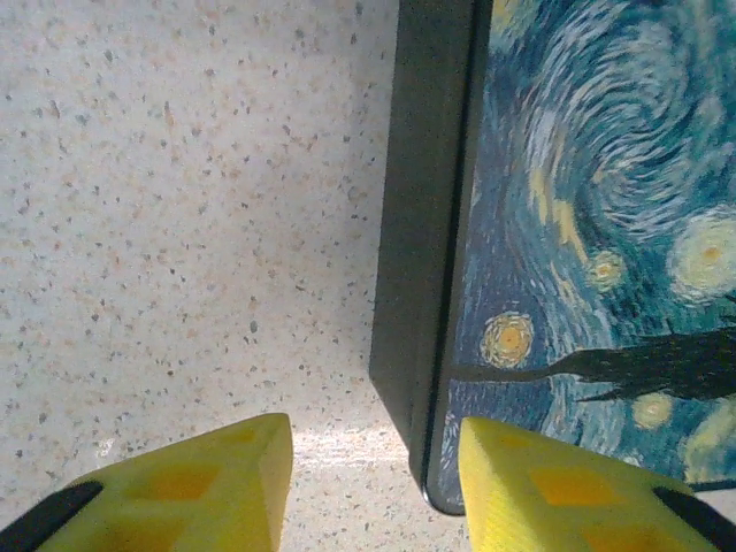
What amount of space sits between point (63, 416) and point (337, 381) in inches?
4.68

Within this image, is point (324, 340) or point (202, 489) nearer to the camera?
point (202, 489)

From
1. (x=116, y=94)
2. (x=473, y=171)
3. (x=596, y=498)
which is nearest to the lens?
(x=596, y=498)

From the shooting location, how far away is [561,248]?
0.128m

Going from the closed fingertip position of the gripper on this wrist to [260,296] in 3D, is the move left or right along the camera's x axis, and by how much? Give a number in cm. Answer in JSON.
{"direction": "left", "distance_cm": 4.9}

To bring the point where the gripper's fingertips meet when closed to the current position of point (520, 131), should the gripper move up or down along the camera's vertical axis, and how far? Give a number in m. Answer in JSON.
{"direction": "up", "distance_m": 0.072}

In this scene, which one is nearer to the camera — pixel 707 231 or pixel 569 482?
pixel 569 482

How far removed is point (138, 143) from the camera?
6.90 inches

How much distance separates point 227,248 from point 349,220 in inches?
2.13

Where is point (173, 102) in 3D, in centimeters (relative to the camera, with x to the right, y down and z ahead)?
(-7.7, -6.8, 17.5)

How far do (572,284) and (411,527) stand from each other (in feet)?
0.578

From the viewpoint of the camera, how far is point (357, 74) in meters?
0.188

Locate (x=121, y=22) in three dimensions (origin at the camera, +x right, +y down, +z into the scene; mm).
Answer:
(-93, -95, 166)

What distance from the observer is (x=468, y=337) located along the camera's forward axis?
127 mm

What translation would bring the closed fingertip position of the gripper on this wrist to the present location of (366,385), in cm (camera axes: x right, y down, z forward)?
(-0.2, 1.9, 12.5)

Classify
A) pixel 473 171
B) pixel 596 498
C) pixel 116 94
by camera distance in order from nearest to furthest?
pixel 596 498 < pixel 473 171 < pixel 116 94

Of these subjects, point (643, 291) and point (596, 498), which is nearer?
point (596, 498)

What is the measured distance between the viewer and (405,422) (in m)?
0.148

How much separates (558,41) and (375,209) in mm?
102

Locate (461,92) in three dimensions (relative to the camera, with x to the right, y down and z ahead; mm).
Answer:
(24, -47, 115)

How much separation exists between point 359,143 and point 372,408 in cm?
12.6

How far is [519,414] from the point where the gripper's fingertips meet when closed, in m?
0.063

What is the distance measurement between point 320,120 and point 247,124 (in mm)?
30

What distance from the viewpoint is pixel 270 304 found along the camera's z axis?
0.200 m

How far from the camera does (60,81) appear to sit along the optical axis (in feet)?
0.543

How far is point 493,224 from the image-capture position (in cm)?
12.2

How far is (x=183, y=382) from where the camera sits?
7.80 inches
